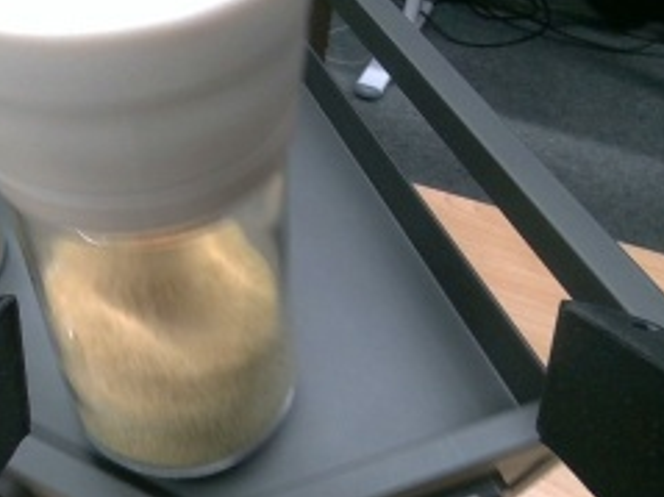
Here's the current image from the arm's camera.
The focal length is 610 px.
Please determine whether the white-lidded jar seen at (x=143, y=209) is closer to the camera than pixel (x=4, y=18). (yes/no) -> No
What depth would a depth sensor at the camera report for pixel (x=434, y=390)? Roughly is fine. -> 183 mm
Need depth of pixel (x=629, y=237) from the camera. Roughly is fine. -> 1451 mm
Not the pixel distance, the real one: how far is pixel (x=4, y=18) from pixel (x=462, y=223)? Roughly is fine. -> 349 mm
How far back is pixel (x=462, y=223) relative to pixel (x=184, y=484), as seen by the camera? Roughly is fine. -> 244 mm
